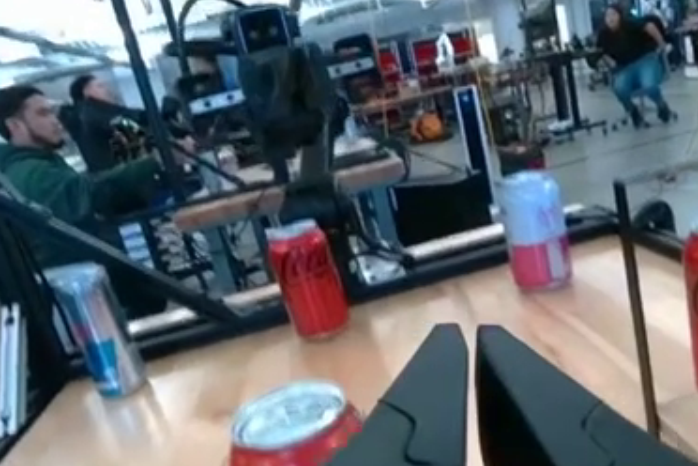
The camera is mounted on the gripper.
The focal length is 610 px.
Along the horizontal axis, is the silver lid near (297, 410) right of the end effector? Return JSON.
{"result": false}
If the camera-carrying gripper advances 9.7 cm, do the fingertips stop short of the point even with the silver lid? Return JSON.
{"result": true}
